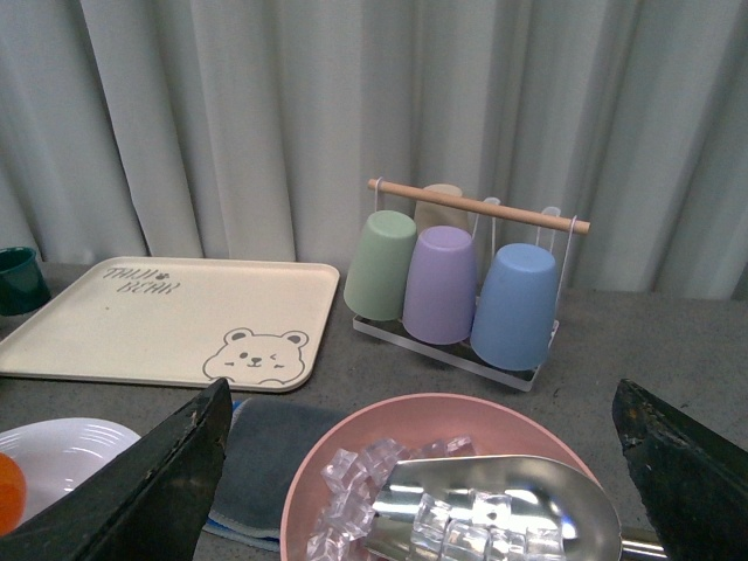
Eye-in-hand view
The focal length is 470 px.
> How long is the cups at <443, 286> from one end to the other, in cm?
12.2cm
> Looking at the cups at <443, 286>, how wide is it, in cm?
6.8cm
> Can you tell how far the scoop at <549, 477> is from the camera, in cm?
28.8cm
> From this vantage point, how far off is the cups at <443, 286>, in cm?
45.6cm
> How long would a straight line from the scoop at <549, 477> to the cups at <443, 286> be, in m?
0.210m
